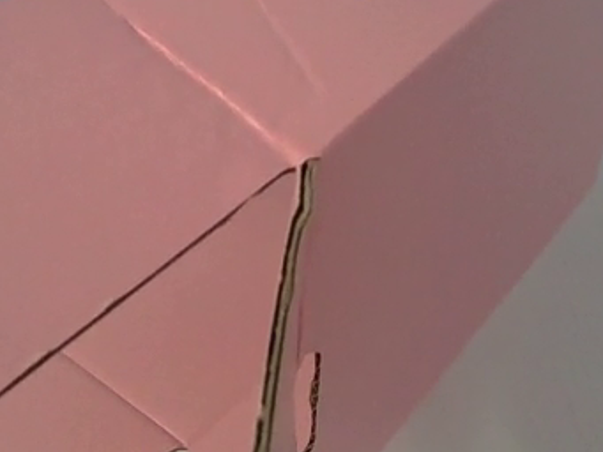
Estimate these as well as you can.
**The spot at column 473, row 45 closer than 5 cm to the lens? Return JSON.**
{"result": false}

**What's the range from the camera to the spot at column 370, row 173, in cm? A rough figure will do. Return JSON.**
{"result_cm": 11}

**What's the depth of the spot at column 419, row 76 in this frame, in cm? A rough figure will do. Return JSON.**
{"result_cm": 11}

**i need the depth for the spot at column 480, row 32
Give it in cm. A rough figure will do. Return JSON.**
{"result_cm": 12}

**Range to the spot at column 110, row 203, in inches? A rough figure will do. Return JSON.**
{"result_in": 3}

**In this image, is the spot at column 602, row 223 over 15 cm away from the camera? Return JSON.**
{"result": true}

